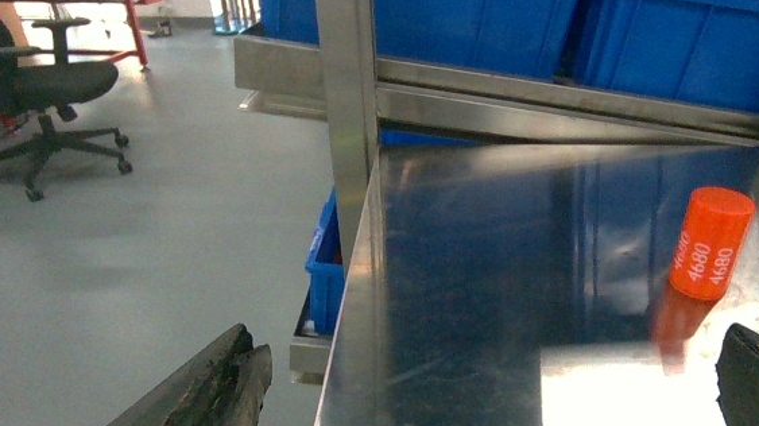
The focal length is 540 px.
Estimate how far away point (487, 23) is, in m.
0.792
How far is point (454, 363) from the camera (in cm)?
38.4
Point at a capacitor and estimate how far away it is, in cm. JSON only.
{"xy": [713, 243], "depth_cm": 41.7}
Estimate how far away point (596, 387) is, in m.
0.364
